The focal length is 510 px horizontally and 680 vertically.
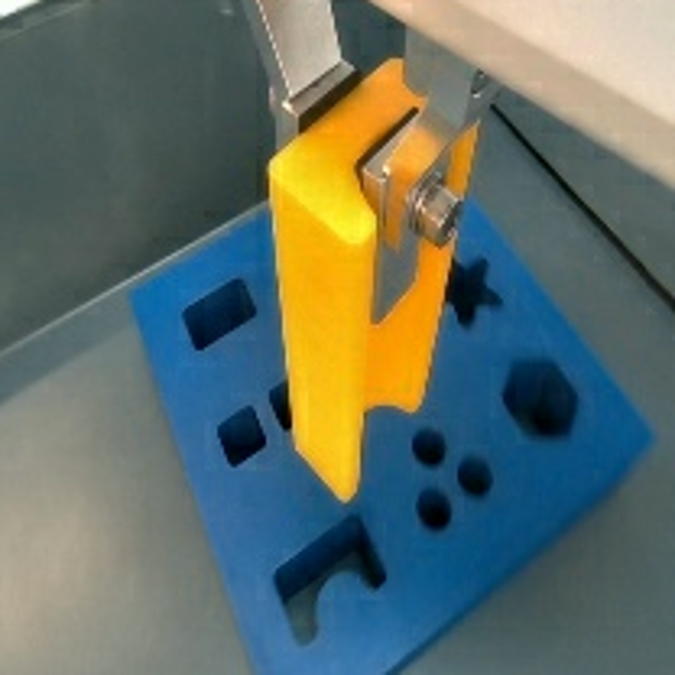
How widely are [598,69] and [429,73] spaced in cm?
4.8

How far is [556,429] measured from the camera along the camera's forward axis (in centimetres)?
30.9

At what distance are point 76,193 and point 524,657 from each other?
36.4cm

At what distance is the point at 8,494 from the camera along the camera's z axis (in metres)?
0.32

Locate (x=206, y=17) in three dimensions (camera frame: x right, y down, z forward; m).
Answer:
(-0.090, -0.165, 0.351)

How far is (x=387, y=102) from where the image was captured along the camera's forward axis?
4.96 inches

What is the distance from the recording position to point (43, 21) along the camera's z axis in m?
0.31

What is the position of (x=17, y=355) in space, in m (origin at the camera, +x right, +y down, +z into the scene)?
(-0.239, 0.010, 0.370)

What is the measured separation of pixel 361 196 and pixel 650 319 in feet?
1.10

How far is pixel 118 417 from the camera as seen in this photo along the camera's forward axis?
1.133ft

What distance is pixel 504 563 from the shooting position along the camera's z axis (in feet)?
0.81

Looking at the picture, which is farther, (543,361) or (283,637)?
(543,361)

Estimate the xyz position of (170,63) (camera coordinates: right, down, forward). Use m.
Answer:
(-0.116, -0.142, 0.351)

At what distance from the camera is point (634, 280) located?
382mm

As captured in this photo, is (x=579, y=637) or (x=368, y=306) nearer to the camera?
(x=368, y=306)

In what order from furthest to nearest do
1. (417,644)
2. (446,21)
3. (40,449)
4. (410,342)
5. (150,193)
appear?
(150,193), (40,449), (417,644), (410,342), (446,21)

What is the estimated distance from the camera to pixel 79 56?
32.3 cm

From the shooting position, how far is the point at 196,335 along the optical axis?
33.3cm

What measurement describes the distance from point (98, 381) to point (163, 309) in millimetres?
81

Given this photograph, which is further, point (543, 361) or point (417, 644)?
point (543, 361)

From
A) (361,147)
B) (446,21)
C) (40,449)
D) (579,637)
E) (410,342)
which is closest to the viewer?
(446,21)

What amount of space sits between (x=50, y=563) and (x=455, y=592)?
24.2cm

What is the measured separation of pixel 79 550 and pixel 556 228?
38.5 cm
